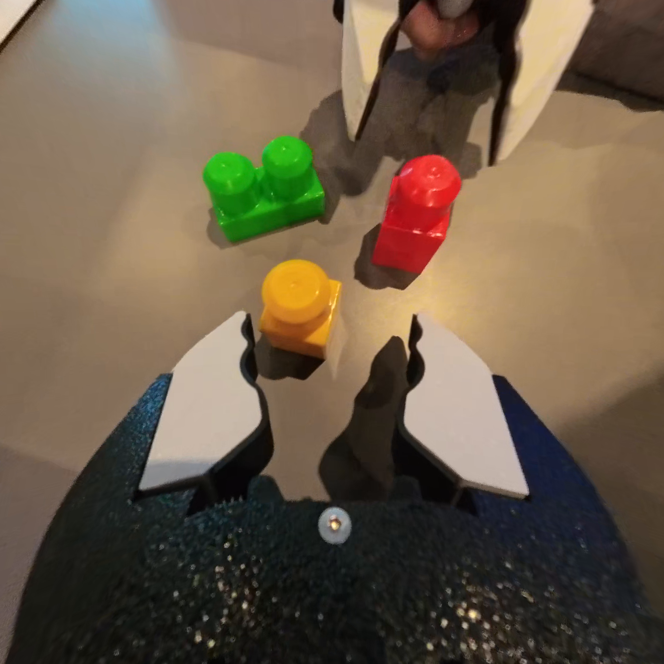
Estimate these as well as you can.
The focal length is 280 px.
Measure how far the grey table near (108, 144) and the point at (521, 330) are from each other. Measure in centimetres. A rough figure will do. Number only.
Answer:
30
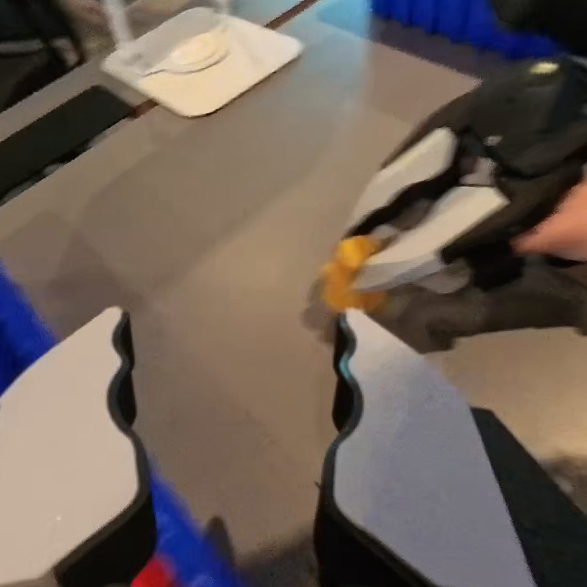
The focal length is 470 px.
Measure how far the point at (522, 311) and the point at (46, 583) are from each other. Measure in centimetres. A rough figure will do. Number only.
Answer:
34
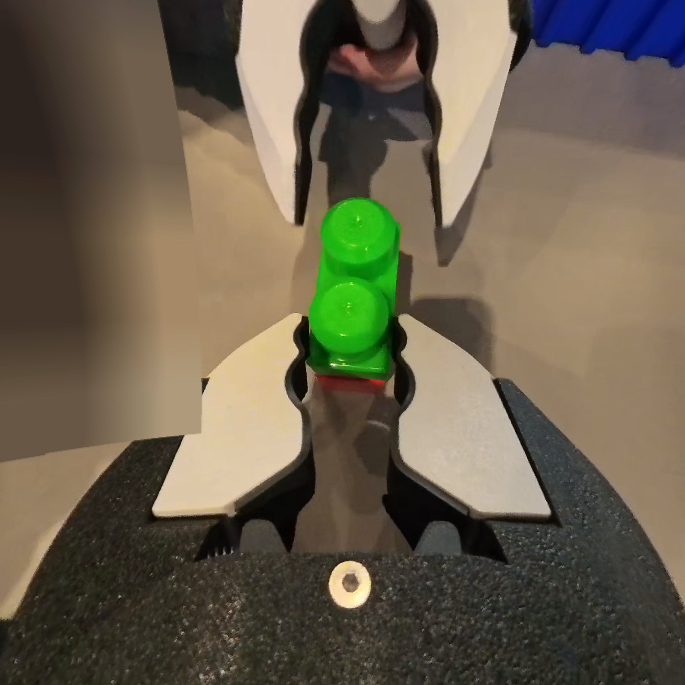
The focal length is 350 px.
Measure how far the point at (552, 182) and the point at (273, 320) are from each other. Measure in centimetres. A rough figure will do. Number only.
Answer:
20
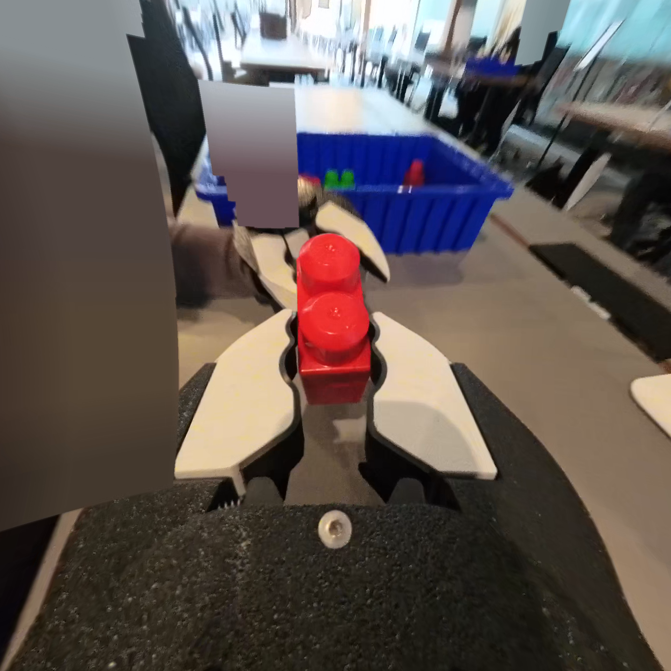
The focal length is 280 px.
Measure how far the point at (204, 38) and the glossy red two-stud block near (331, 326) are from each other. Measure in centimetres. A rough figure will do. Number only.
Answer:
486
